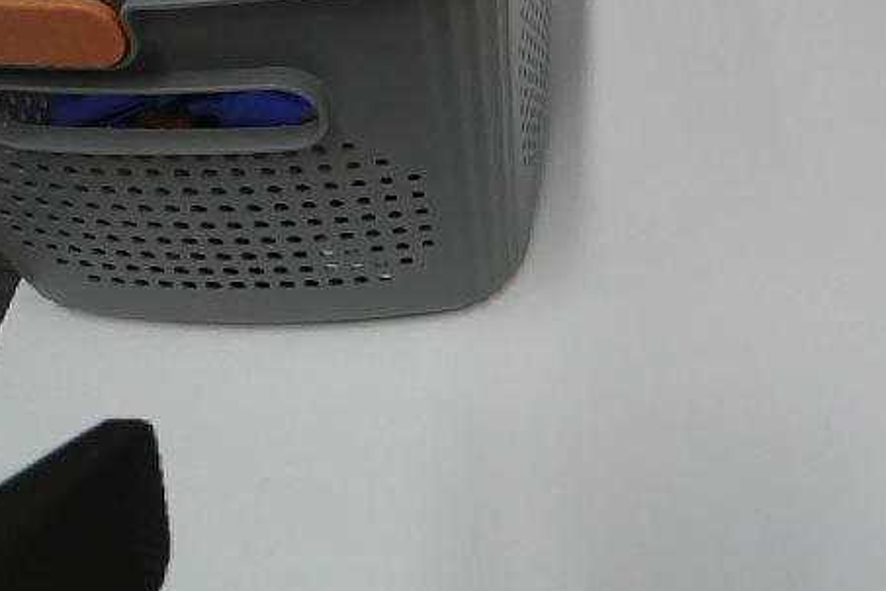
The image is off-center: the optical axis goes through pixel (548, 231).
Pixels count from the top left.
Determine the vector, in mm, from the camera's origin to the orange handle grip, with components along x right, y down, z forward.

(-153, -61, 286)

